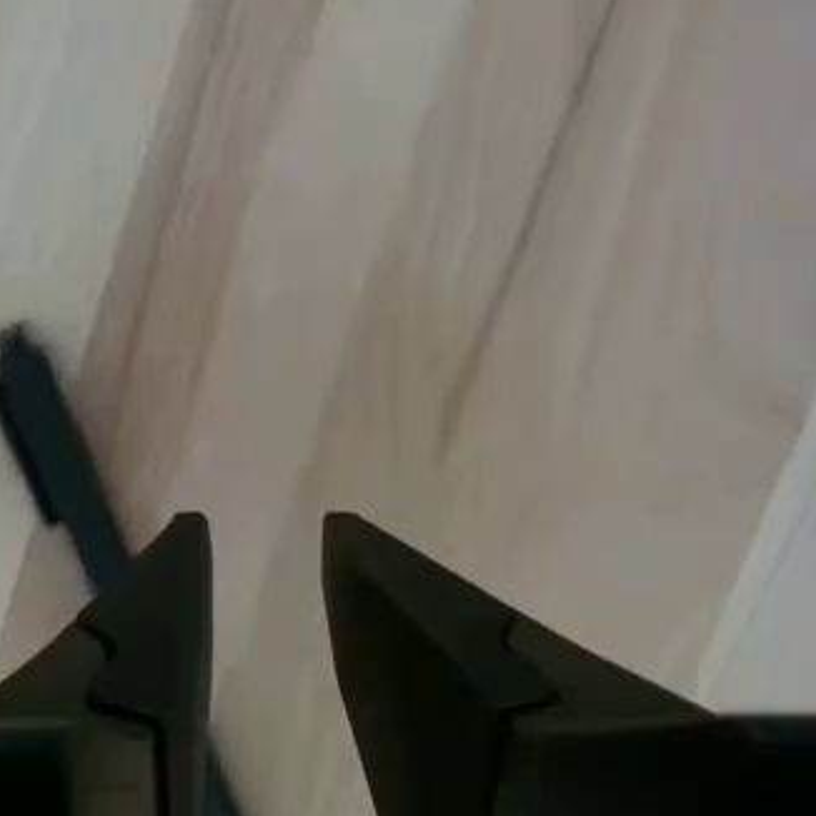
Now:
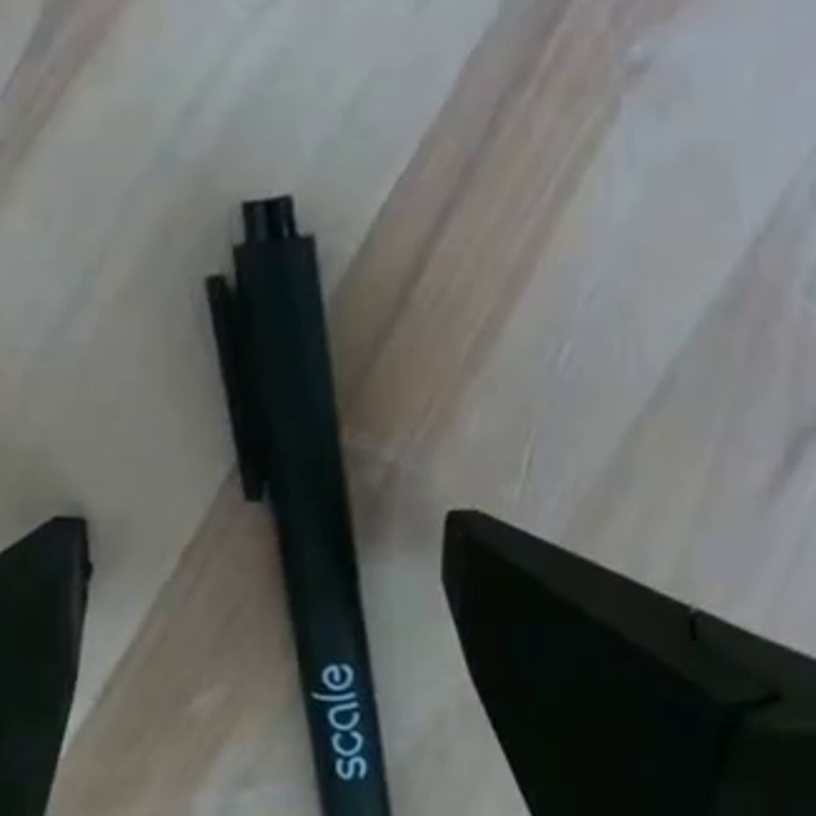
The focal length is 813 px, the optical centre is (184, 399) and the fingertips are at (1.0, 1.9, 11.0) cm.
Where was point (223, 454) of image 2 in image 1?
[28, 500]
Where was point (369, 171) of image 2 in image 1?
[82, 288]
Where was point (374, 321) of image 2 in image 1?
[111, 388]
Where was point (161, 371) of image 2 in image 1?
out of view
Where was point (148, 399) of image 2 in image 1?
out of view
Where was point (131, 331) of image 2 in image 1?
out of view
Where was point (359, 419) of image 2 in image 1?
[117, 457]
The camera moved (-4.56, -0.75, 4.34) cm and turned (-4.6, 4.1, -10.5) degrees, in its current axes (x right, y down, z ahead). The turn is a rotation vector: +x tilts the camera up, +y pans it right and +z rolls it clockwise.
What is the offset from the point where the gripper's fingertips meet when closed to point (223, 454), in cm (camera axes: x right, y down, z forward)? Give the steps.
Same point in image 1: (28, 500)
Lens distortion: small
Corrected for the turn = (28, 500) rotated by (4.6, -4.1, 10.5) degrees = (-42, 400)
Disparity in x = -42 - 223 = -265 px
Pixels from centre = -42 - 184 = -226 px
Depth = (focal length * move right - pixels from centre * move ahead) / disparity = (813 * (-4.56) - (-226) * 4.34) / (-265) = (-3707.28 - (-980.84)) / (-265) = -2726.44 / (-265) = 10.3 cm
Right of the camera = (x - centre x) * depth / focal length = (223 - 184) * 10.3 / 813 = 0.5 cm
Down from the camera = (y - centre y) * depth / focal length = (454 - 399) * 10.3 / 813 = 0.7 cm
Offset = (right, down, depth) - fingertips = (0.5, 0.7, 10.3) - (1.0, 1.9, 11.0) = (-0.5, -1.2, -0.7) cm
Between the fingers? maybe
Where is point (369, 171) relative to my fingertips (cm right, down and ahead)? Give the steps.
Same point in image 1: (82, 288)
Lens distortion: small
Corrected for the turn = (82, 288) rotated by (4.6, -4.1, 10.5) degrees = (49, 197)
Disparity in x = 49 - 369 = -320 px
Pixels from centre = 49 - 184 = -135 px
Depth = (focal length * move right - pixels from centre * move ahead) / disparity = (813 * (-4.56) - (-135) * 4.34) / (-320) = (-3707.28 - (-585.9)) / (-320) = -3121.38 / (-320) = 9.8 cm
Right of the camera = (x - centre x) * depth / focal length = (369 - 184) * 9.8 / 813 = 2.2 cm
Down from the camera = (y - centre y) * depth / focal length = (171 - 399) * 9.8 / 813 = -2.7 cm
Offset = (right, down, depth) - fingertips = (2.2, -2.7, 9.8) - (1.0, 1.9, 11.0) = (1.2, -4.6, -1.2) cm
Between the fingers? no
